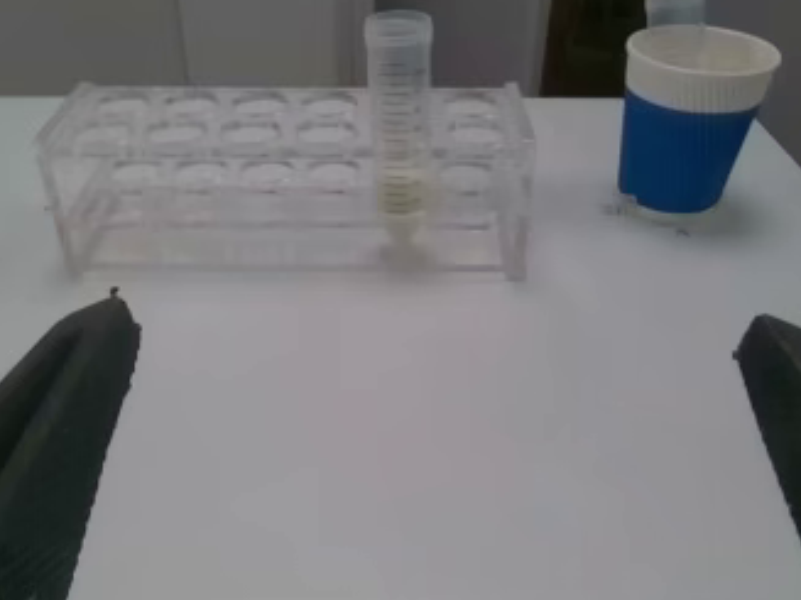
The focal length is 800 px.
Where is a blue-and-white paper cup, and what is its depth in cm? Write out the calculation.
Pixel: (674, 57)
Edge pixels: (693, 213), (705, 27)
Size in the image = √((705 - 693)² + (213 - 27)²) = 186 px
Actual size ≈ 10.1 cm
Depth = focal length × actual size / size in the image = 800 × 10.1 / 186 = 43.4 cm
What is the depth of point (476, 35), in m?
1.22
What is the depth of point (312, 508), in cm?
29.8
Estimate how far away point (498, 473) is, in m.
0.31
